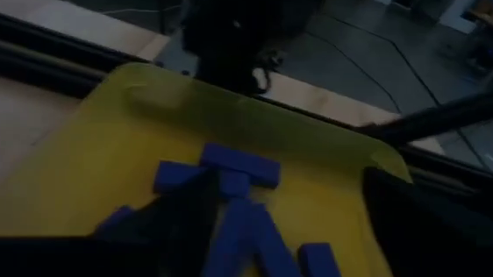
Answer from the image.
Operator: What's the distance from the claw tips to the yellow tray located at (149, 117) in inches?
Robot: Approx. 7.8 in.
Operator: Lateral offset, tool tip to the blue block located at (222, 157) in inches?
Robot: Left: 2.0 in.
